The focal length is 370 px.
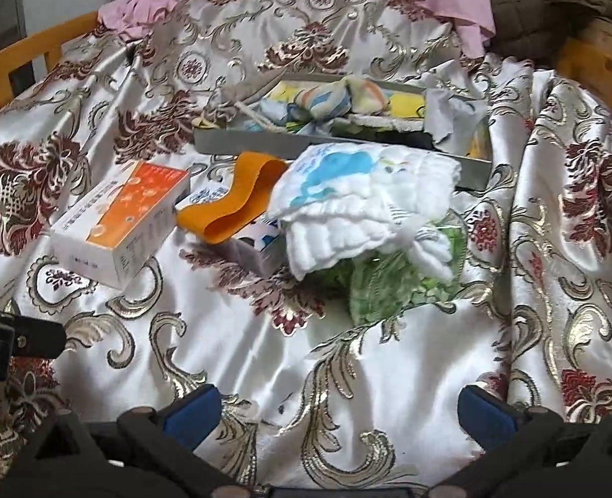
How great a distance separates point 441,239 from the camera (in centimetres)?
19.4

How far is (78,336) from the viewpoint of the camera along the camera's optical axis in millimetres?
220

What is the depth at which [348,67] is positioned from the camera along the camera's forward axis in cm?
62.1

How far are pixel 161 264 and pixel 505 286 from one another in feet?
0.94

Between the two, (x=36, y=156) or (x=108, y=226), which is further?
(x=36, y=156)

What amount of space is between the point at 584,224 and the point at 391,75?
45.3 cm

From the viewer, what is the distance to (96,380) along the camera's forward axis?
0.671 ft

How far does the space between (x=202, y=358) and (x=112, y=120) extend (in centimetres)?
37.3

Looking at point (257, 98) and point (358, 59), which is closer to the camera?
point (257, 98)

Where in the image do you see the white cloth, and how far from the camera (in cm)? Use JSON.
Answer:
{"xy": [360, 207], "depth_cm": 21.0}

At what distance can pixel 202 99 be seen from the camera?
0.54 meters

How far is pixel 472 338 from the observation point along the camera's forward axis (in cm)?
23.9

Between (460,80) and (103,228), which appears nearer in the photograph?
(103,228)

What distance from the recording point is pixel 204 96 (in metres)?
0.55

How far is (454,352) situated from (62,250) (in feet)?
1.05

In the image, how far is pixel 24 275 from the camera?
0.24 m

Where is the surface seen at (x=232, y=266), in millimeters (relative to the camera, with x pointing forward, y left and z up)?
(299, 60, -13)

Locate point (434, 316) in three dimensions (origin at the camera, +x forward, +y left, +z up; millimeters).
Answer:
(242, -89, -45)
